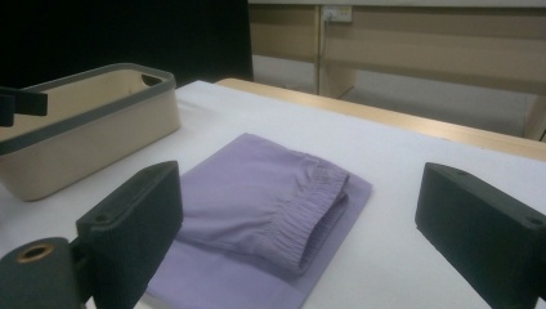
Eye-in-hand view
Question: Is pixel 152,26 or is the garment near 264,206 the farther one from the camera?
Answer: Pixel 152,26.

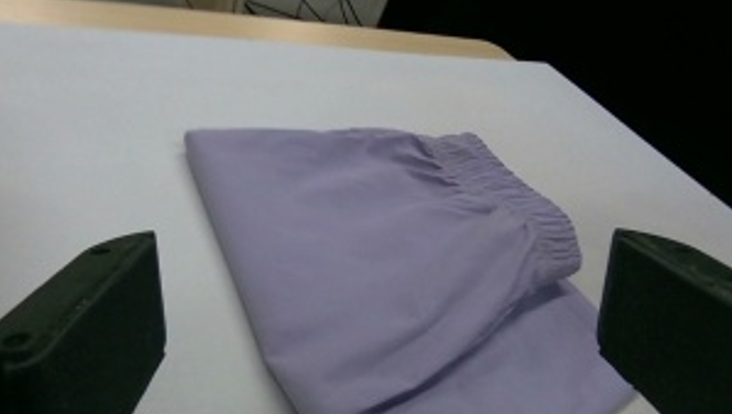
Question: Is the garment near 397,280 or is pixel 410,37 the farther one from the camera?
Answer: Pixel 410,37.

